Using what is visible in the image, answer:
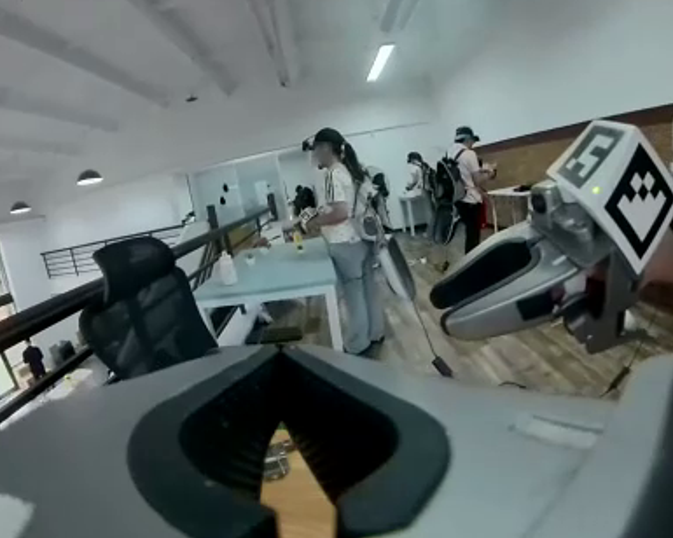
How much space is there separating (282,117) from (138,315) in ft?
17.054

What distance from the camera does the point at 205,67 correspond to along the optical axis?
3.074 meters

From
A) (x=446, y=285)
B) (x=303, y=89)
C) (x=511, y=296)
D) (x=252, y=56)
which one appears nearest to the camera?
(x=511, y=296)

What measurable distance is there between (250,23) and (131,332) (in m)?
3.903

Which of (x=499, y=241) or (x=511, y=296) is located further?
(x=499, y=241)

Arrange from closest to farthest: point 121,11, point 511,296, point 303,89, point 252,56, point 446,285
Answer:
point 511,296 < point 446,285 < point 121,11 < point 252,56 < point 303,89

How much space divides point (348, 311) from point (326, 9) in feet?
11.877

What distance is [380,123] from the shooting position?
16.065ft

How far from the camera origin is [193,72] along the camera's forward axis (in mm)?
3321

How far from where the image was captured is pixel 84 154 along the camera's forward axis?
4.166 m

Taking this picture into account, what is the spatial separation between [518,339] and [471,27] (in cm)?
425.9

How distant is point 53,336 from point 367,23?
928.5 cm

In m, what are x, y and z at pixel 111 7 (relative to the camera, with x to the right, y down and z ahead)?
(-2.328, -2.789, 1.311)

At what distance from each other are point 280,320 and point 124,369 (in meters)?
2.064

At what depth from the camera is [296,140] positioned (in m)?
4.945

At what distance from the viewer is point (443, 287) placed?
0.742ft

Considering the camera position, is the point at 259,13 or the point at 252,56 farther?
the point at 252,56

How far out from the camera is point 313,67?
4034 millimetres

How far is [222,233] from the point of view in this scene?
88.01 inches

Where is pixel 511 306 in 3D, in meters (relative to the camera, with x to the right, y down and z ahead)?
(0.116, 0.028, 0.169)

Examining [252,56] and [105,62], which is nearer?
[105,62]

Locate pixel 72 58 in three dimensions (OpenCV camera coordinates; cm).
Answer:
(-333.5, -265.2, 164.9)

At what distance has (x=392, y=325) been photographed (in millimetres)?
2346
